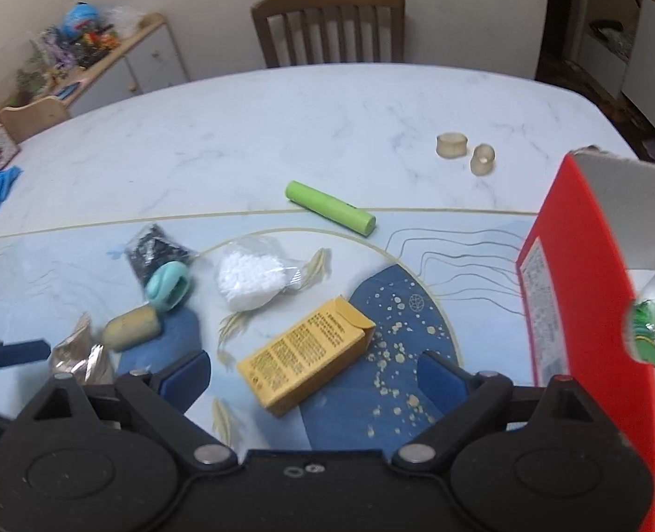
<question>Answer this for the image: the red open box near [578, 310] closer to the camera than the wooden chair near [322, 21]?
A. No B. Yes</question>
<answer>B. Yes</answer>
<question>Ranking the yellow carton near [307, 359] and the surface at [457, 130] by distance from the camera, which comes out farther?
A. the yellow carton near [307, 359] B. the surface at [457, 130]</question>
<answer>B. the surface at [457, 130]</answer>
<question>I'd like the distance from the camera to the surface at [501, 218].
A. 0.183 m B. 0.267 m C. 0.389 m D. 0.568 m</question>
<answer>B. 0.267 m</answer>
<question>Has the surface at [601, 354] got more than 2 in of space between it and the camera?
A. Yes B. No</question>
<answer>A. Yes</answer>
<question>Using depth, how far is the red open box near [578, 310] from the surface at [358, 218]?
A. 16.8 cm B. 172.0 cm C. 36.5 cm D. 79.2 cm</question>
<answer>A. 16.8 cm</answer>
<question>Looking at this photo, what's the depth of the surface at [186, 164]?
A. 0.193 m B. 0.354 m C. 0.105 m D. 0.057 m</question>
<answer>B. 0.354 m</answer>
